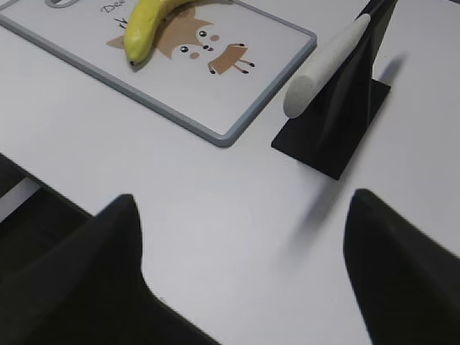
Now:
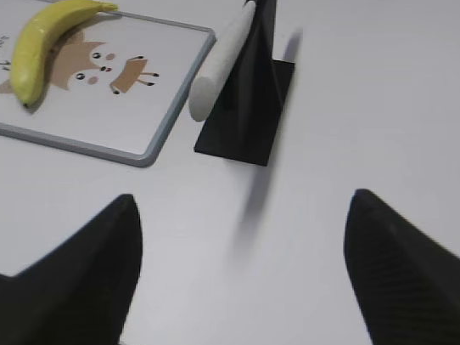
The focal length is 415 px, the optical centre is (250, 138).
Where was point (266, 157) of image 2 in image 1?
[340, 171]
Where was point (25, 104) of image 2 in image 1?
[131, 61]
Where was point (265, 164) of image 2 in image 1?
[337, 177]
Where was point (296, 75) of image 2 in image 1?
[389, 99]
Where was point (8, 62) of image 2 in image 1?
[124, 20]
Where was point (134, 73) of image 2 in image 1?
[232, 58]
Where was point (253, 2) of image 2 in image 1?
[368, 16]
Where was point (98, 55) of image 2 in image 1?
[204, 34]
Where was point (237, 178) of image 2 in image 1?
[305, 183]
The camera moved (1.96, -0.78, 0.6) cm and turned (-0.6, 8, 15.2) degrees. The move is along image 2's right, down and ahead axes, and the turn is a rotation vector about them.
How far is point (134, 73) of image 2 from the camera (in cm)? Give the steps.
Same point in image 1: (232, 58)
Lens distortion: small
With the camera's turn undone = (232, 58) rotated by (0.6, -8, -15.2) degrees = (152, 67)
Parallax in x = 152 - 134 = 18 px
Pixels from centre = 152 - 250 = -98 px
Depth = (focal length * move right - pixels from centre * move ahead) / parallax = (415 * 1.96 - (-98) * 0.6) / 18 = (813.4 - (-58.8)) / 18 = 872.2 / 18 = 48.5 cm
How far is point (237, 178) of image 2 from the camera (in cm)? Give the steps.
Same point in image 1: (305, 183)
Lens distortion: small
With the camera's turn undone = (305, 183) rotated by (0.6, -8, -15.2) degrees = (257, 170)
Parallax in x = 257 - 237 = 20 px
Pixels from centre = 257 - 250 = 7 px
Depth = (focal length * move right - pixels from centre * move ahead) / parallax = (415 * 1.96 - 7 * 0.6) / 20 = (813.4 - 4.2) / 20 = 809.2 / 20 = 40.5 cm
